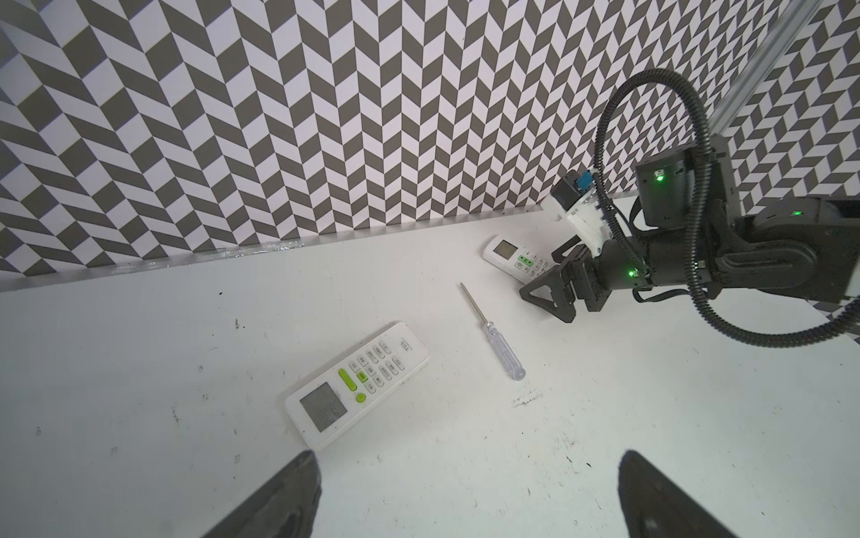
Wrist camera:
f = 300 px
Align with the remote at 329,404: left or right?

left

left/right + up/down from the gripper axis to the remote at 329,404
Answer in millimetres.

left 122 millimetres; down 136 millimetres

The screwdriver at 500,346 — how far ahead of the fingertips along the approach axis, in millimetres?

234 millimetres

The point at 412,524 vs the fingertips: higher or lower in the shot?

lower

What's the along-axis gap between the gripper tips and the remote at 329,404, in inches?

6.1 inches

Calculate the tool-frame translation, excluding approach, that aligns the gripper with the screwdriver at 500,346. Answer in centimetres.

right 5.4 centimetres; down 13.0 centimetres

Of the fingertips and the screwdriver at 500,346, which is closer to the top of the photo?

the screwdriver at 500,346

